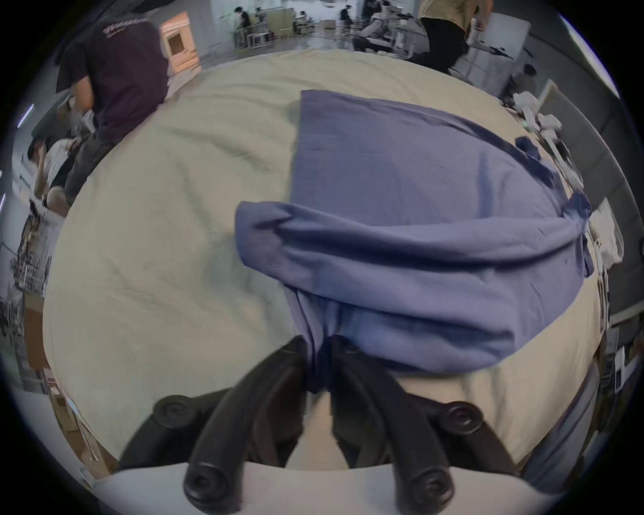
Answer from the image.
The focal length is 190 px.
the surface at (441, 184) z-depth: 167 millimetres
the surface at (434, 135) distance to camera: 190 millimetres
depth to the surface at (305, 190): 160 millimetres
